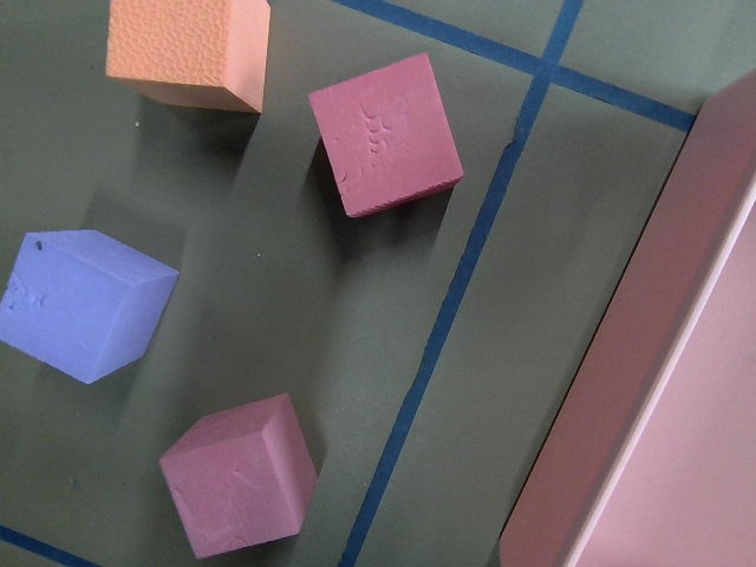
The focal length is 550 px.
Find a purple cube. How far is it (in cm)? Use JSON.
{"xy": [85, 298], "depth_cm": 27.8}
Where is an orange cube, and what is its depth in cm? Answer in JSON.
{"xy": [184, 52], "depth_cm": 26.0}
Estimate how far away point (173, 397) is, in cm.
34.2
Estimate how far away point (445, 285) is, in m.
0.323
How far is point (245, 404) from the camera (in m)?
0.339
